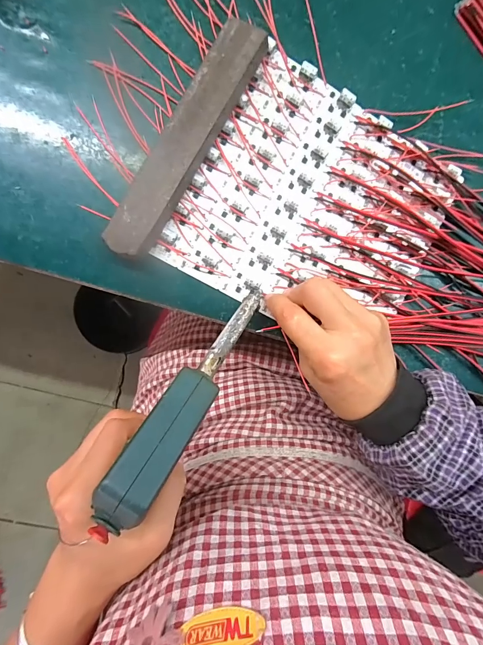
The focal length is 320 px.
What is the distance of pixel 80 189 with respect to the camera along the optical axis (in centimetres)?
25.7

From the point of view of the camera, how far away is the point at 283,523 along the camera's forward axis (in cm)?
22.8

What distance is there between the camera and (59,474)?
0.201 metres

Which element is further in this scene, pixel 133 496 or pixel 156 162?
pixel 156 162

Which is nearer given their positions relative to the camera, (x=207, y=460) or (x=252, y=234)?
(x=252, y=234)

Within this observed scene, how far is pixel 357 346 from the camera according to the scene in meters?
0.215

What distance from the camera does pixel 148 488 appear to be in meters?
0.158

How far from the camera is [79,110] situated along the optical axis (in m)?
0.254

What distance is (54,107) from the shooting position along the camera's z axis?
0.825 ft

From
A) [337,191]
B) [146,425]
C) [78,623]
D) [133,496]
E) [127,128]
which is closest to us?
[133,496]

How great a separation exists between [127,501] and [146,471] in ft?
0.049

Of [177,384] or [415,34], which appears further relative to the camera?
[415,34]

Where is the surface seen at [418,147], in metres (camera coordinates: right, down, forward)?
(0.159, -0.157, 0.290)

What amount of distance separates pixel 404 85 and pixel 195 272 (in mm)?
260

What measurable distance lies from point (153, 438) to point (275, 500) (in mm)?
162

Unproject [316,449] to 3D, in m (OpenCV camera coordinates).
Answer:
(0.075, 0.126, 0.323)

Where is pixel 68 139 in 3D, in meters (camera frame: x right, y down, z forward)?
(-0.136, -0.144, 0.253)

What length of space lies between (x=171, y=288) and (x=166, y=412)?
12.8cm

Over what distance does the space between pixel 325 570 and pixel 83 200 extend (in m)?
0.304

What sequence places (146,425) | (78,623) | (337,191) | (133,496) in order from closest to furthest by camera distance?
1. (133,496)
2. (146,425)
3. (78,623)
4. (337,191)

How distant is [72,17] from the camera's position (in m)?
0.250

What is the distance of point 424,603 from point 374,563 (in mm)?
27

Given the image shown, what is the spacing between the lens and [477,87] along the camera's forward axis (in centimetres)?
30.9
